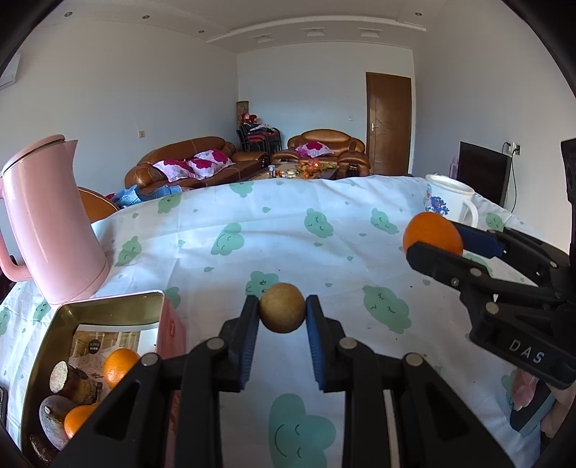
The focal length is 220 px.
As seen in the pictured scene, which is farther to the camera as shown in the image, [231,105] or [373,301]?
[231,105]

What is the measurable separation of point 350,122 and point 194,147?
2.765m

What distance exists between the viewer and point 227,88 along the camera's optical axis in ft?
11.137

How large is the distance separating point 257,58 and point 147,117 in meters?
2.737

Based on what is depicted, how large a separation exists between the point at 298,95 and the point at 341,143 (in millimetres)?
1335

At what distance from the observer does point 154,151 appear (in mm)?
2196

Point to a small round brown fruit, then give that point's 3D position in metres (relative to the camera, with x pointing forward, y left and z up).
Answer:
(283, 311), at (0.104, -0.001, -0.032)

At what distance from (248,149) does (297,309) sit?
4071mm

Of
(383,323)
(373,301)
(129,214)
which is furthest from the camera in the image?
(129,214)

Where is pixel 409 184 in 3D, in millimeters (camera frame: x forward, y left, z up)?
(403, -273, 133)

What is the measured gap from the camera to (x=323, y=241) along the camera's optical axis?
0.312 meters

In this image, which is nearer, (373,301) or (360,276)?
(373,301)

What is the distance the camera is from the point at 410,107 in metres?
2.950

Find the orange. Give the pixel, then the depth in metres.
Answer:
[432,232], 0.115 metres

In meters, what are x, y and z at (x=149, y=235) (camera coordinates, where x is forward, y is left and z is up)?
(0.314, 0.217, 0.017)

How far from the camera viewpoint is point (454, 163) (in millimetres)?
1559

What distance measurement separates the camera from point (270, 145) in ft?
12.110

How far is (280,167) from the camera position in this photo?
86.94 inches

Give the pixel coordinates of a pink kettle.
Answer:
[50, 223]

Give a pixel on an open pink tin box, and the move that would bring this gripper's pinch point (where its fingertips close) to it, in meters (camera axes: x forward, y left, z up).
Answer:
(108, 304), offset (0.028, 0.167, -0.022)

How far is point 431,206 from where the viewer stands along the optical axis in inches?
12.28
